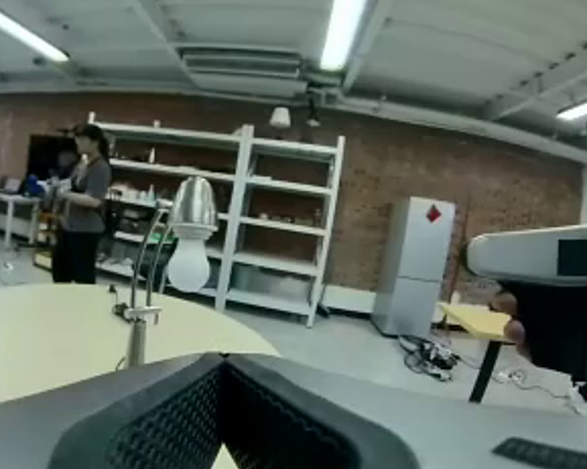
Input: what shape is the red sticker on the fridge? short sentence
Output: It's diamond-shaped.
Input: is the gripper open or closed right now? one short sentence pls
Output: I can't tell for sure from this view whether the gripper is open or closed.
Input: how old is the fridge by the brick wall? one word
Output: Unknown
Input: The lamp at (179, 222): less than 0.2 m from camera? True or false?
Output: False
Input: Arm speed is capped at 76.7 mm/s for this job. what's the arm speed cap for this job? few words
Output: 76.7 mm/s
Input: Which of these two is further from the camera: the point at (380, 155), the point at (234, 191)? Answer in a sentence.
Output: The point at (380, 155) is deeper.
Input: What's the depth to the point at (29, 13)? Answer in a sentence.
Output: It's about 1.92 m away.
